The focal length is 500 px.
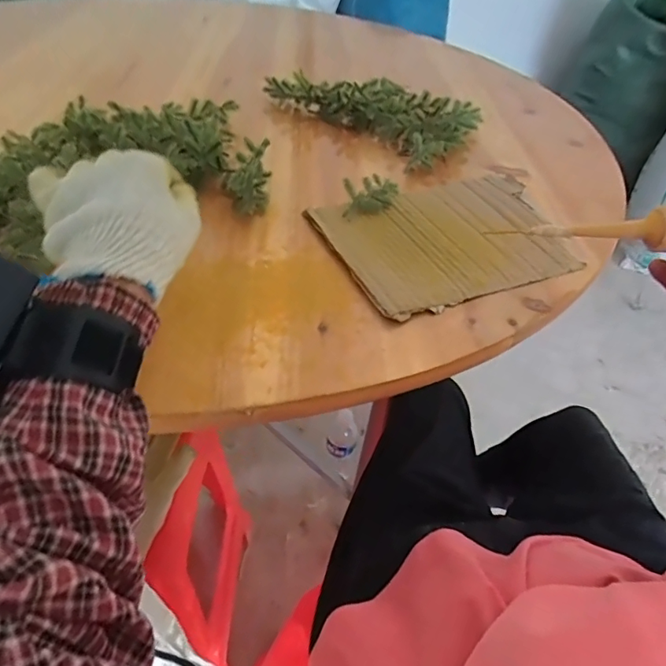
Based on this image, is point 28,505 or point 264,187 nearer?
point 28,505

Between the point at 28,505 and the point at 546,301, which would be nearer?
the point at 28,505

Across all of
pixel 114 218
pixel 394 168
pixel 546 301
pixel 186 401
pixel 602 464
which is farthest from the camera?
pixel 394 168

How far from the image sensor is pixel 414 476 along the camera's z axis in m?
0.489

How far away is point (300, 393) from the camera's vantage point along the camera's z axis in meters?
0.345

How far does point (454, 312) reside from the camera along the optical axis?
16.62 inches

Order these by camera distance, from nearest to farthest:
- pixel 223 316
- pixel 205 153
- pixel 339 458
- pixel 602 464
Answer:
pixel 223 316 < pixel 205 153 < pixel 602 464 < pixel 339 458

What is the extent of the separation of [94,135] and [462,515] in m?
0.525

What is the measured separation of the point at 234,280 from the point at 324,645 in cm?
28.5

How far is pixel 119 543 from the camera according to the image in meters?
0.203

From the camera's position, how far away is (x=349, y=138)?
72.5 centimetres

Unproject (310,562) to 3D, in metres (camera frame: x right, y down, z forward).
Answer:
(-0.044, 0.452, 0.987)

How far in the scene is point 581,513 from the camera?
49.9 centimetres

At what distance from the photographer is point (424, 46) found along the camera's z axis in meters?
1.040

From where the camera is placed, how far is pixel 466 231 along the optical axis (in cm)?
51.3

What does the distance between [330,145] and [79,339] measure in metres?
0.571

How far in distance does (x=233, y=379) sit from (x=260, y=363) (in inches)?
0.90

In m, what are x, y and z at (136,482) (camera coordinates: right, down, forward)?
(-0.089, 0.067, 0.226)

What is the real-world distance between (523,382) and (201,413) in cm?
118.7

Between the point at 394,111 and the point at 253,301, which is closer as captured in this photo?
the point at 253,301

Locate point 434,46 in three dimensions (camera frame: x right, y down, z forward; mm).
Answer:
(208, -591, 1031)

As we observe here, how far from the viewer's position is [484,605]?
31.4 cm

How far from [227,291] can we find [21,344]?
0.204 metres
